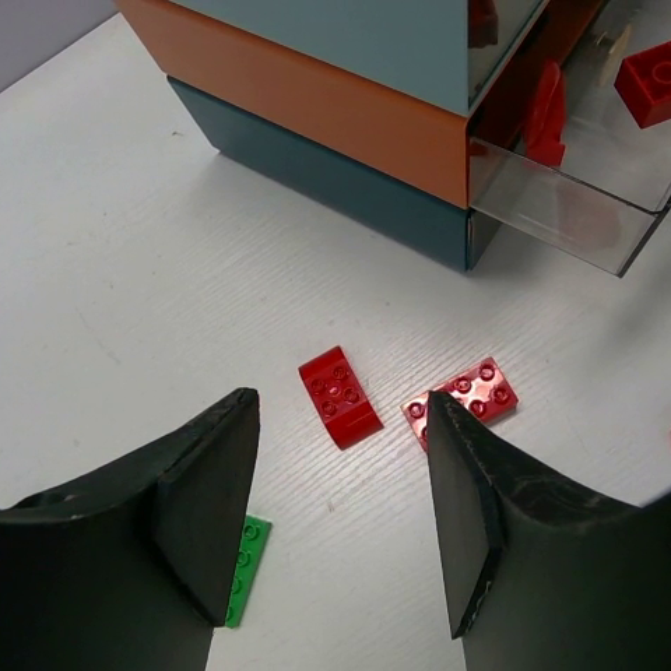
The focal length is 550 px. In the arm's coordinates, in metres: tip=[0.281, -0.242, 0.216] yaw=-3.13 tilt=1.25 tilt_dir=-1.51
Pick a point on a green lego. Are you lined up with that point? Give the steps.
Green lego: at (256, 530)
Where the gripper would land if lowered vertically: (405, 484)
Gap right in the image ≈ -0.091 m
Gap up in the image ≈ -0.027 m
Image right, in the arm's axes = (cos(yaw), sin(yaw)) = (cos(-3.13), sin(-3.13)) = (-1.000, -0.012)
Image up, in the arm's axes = (-sin(yaw), cos(yaw)) = (0.012, -1.000)
Move = gap right × image right + gap up × image up = -0.091 × (-1.000, -0.012) + (-0.027) × (0.012, -1.000) = (0.091, 0.028) m
Target = tip + move = (0.281, -0.242) + (0.091, 0.028) = (0.372, -0.214) m
Length of the move = √(0.091² + 0.028²) = 0.095 m
Lined up (within 0.02 m)? 0.095 ≥ 0.02, so no
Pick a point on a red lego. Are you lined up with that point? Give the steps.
Red lego: at (664, 83)
Where the gripper would land if lowered vertically: (405, 484)
Gap right in the image ≈ 0.143 m
Gap up in the image ≈ 0.175 m
Image right, in the arm's axes = (cos(yaw), sin(yaw)) = (cos(-3.13), sin(-3.13)) = (-1.000, -0.012)
Image up, in the arm's axes = (-sin(yaw), cos(yaw)) = (0.012, -1.000)
Move = gap right × image right + gap up × image up = 0.143 × (-1.000, -0.012) + 0.175 × (0.012, -1.000) = (-0.141, -0.177) m
Target = tip + move = (0.281, -0.242) + (-0.141, -0.177) = (0.140, -0.419) m
Length of the move = √((-0.141)² + (-0.177)²) = 0.226 m
Lined up (within 0.02 m)? 0.226 ≥ 0.02, so no
